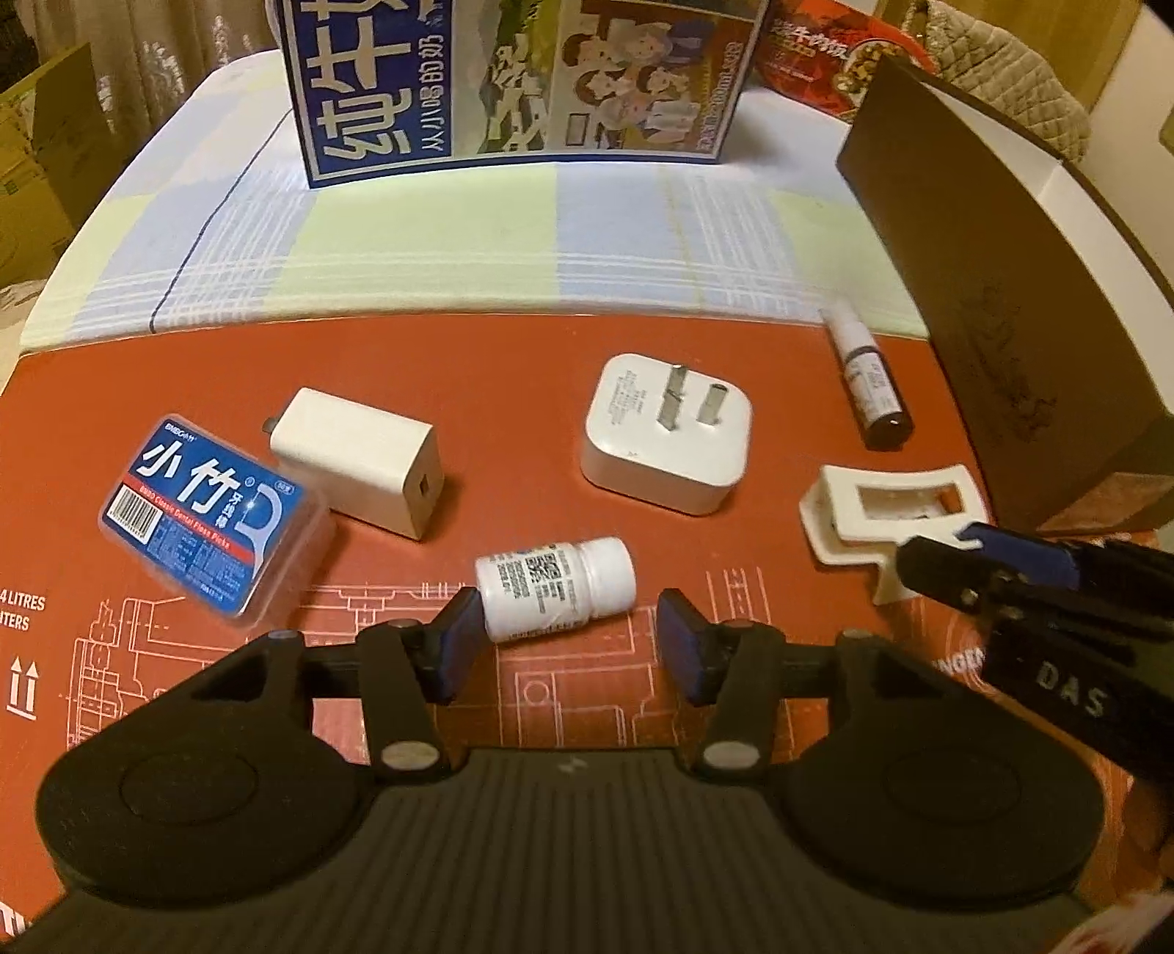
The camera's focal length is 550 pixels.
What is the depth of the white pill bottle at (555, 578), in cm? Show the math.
Real size ≈ 2.6 cm
Edge pixels: (549, 545), (565, 629)
Size in the image = √((565 − 549)² + (629 − 545)²) = 86 px
Distance from the camera = focal length × real size ÷ size in the image = 550 × 2.6 ÷ 86 = 16.6 cm
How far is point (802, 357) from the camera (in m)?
0.26
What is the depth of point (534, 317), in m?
0.25
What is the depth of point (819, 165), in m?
0.37
